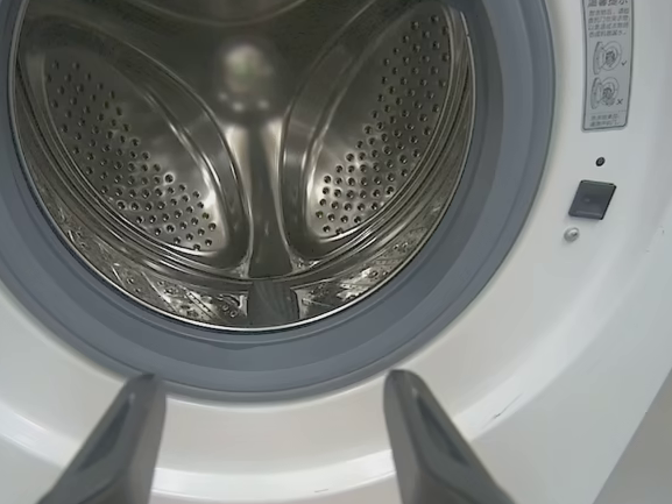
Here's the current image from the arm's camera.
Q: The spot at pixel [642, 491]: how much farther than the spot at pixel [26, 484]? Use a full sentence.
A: The extra depth of the spot at pixel [642, 491] over the spot at pixel [26, 484] is 46.5 centimeters.
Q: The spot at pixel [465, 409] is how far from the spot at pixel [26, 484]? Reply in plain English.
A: Straight-line distance, the spot at pixel [26, 484] to the spot at pixel [465, 409]: 32.2 centimeters.
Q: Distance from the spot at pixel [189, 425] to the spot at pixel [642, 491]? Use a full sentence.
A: The actual distance between the spot at pixel [642, 491] and the spot at pixel [189, 425] is close to 73.7 centimeters.
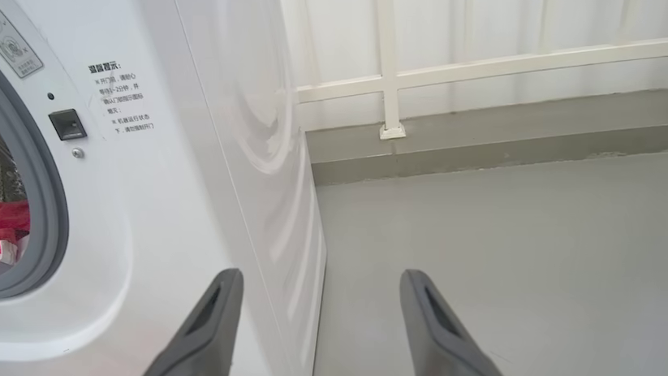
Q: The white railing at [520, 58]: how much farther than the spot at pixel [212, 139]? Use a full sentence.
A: The extra depth of the white railing at [520, 58] over the spot at pixel [212, 139] is 75.2 centimeters.
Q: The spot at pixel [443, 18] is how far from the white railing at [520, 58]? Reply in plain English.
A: Straight-line distance, the white railing at [520, 58] to the spot at pixel [443, 18]: 22.4 centimeters.
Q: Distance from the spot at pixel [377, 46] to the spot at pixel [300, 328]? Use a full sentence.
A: The actual distance between the spot at pixel [300, 328] and the spot at pixel [377, 46] is close to 80.6 centimeters.
